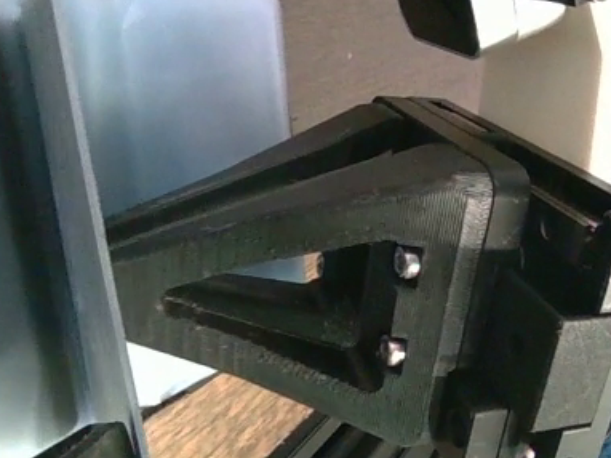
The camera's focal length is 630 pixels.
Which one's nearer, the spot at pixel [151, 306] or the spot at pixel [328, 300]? The spot at pixel [151, 306]
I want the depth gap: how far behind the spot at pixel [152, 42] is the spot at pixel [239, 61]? 2.3 cm
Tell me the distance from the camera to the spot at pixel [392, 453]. 28.7 cm
